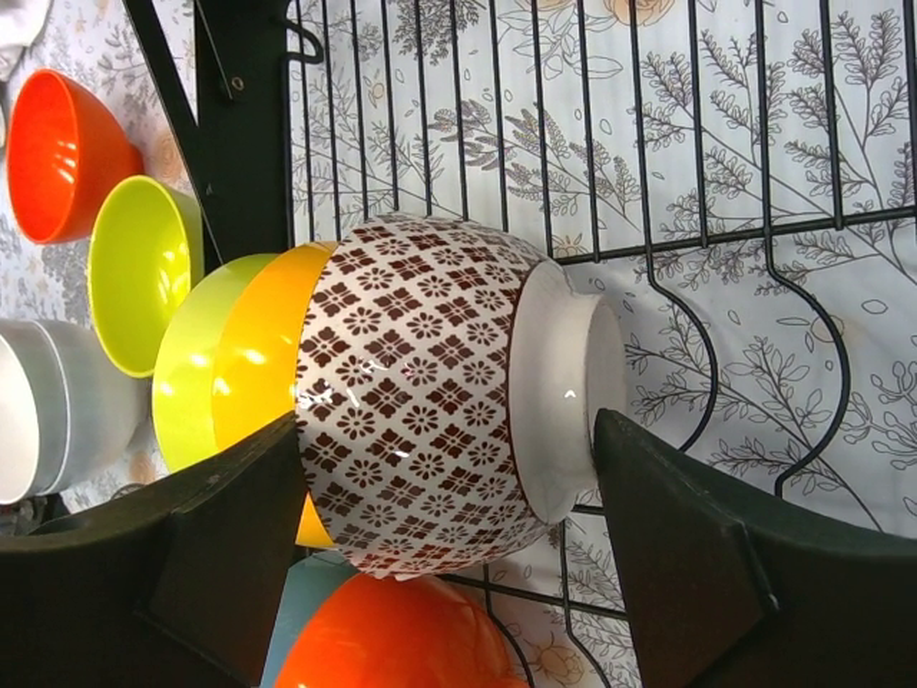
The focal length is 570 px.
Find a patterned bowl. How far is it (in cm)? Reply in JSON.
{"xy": [417, 403], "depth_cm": 12.9}
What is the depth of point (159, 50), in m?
0.22
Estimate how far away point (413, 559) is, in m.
0.15
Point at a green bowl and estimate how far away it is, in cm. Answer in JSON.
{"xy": [188, 373], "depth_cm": 17.7}
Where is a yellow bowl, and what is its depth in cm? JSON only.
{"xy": [265, 360], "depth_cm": 15.7}
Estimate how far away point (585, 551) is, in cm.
22.7
